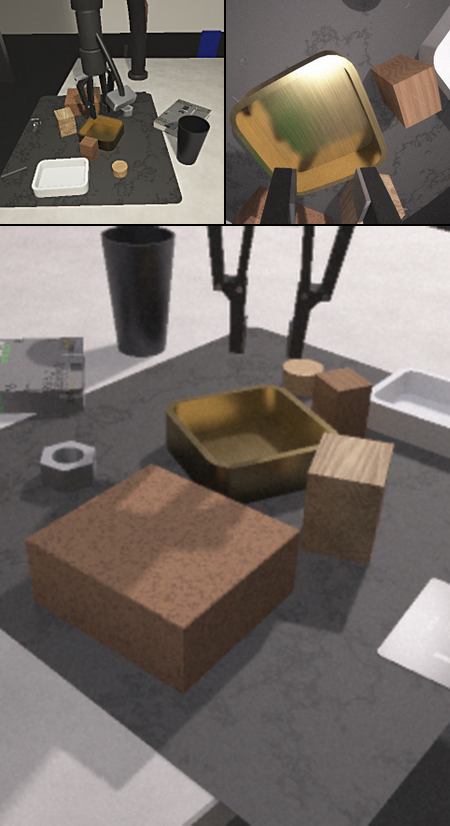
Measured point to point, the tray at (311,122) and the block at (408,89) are 9.7 centimetres apart.
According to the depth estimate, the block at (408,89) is 11.9 centimetres from the camera.
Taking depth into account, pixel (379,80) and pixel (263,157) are 12.2 centimetres apart.
